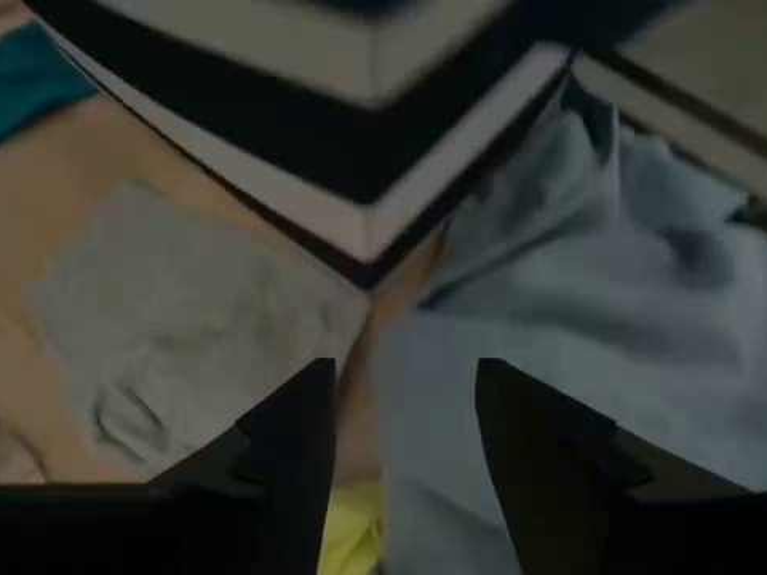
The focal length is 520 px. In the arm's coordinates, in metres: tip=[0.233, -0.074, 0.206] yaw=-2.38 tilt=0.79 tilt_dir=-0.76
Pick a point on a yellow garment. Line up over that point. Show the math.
Yellow garment: pixel (350, 540)
Spot straight below the gripper: (396, 450)
Gap right in the image ≈ -0.021 m
Gap up in the image ≈ -0.035 m
Image right, in the arm's axes = (cos(yaw), sin(yaw)) = (cos(-2.38), sin(-2.38)) = (-0.724, -0.690)
Image up, in the arm's axes = (-sin(yaw), cos(yaw)) = (0.690, -0.724)
Move = gap right × image right + gap up × image up = -0.021 × (-0.724, -0.690) + (-0.035) × (0.690, -0.724) = (-0.009, 0.040) m
Target = tip + move = (0.233, -0.074) + (-0.009, 0.040) = (0.224, -0.034) m
Distance to move = √((-0.009)² + 0.040²) = 0.041 m
Lined up to begin with (within 0.02 m)? 0.041 ≥ 0.02, so no
